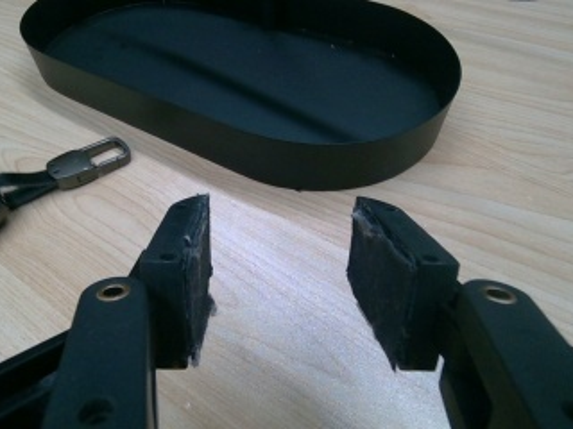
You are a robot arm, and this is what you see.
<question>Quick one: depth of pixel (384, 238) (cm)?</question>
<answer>~8.6 centimeters</answer>
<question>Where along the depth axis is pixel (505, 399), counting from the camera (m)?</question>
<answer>~0.054 meters</answer>
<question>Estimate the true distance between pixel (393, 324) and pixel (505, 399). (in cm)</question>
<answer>~3.0 centimeters</answer>
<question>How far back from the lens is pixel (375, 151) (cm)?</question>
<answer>~17.9 centimeters</answer>
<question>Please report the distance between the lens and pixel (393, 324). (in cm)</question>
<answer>~8.3 centimeters</answer>
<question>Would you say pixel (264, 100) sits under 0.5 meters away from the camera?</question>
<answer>Yes</answer>
